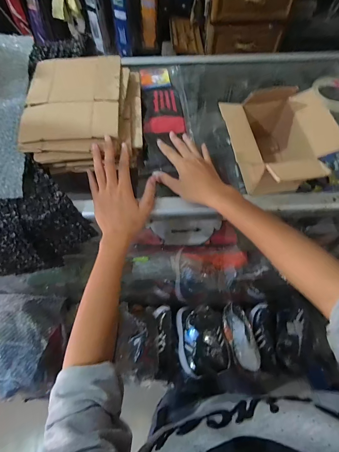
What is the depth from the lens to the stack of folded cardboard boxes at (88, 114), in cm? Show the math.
Opposite edges: (19, 123), (142, 122)
Physical size across the line of sight: about 22.5 cm
Size in pixels = sqrt((142 - 19)^2 + (123 - 122)^2) = 123 px
Focal length: about 260 px
Depth = focal length * physical size / size in pixels = 260 * 22.5 / 123 = 47.6 cm
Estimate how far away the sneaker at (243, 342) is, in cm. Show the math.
Opposite edges: (230, 303), (253, 372)
Physical size across the line of sight: about 29.3 cm
Size in pixels = sqrt((253 - 230)^2 + (372 - 303)^2) = 73 px
Depth = focal length * physical size / size in pixels = 260 * 29.3 / 73 = 104.4 cm
